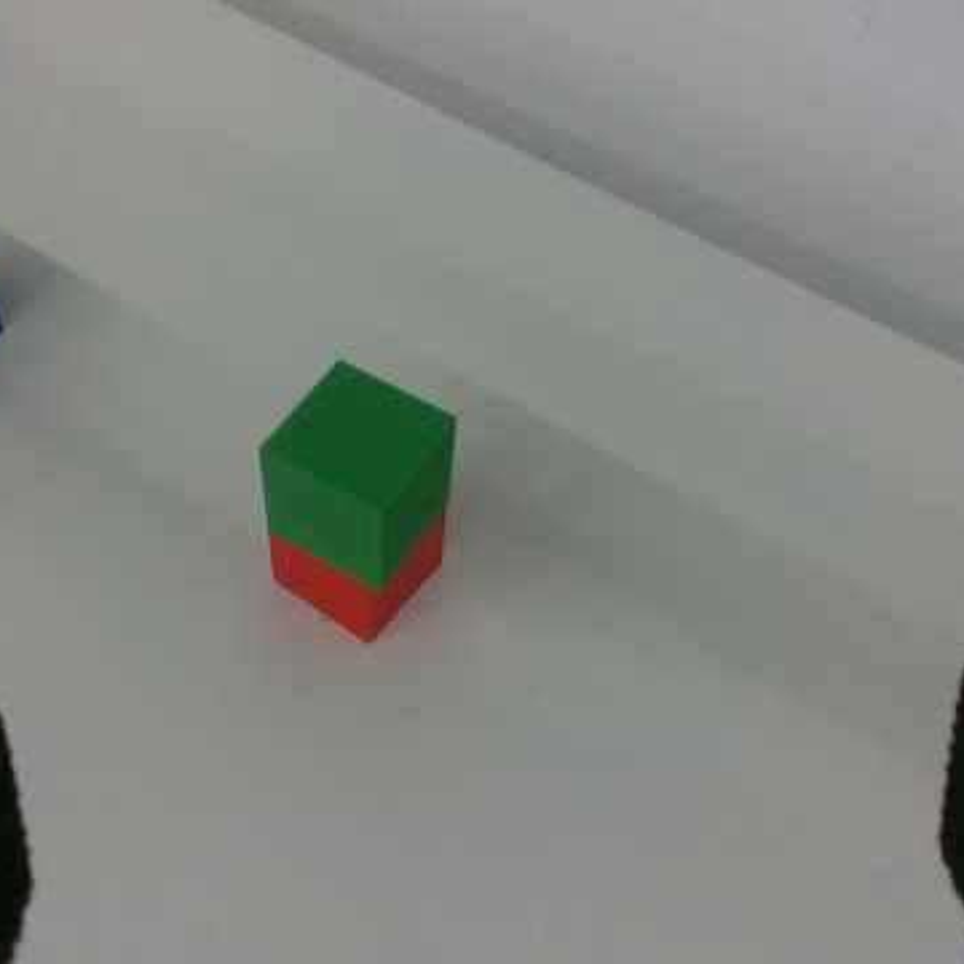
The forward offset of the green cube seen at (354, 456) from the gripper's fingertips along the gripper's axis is 12 inches.
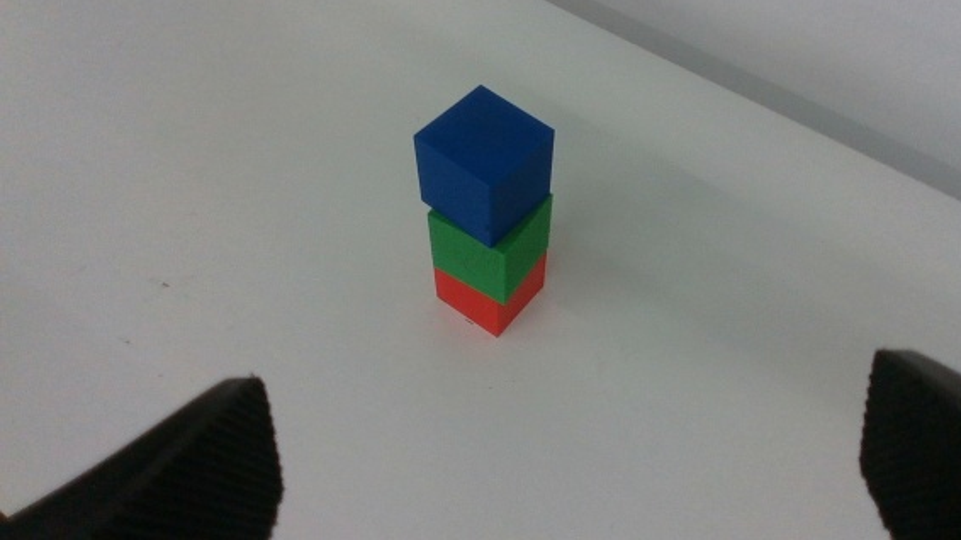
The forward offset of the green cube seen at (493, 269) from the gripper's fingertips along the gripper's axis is 12 inches.
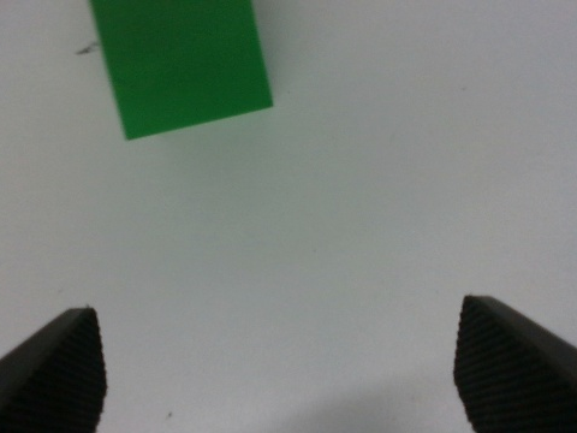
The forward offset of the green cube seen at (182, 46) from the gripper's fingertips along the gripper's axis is 3 inches.
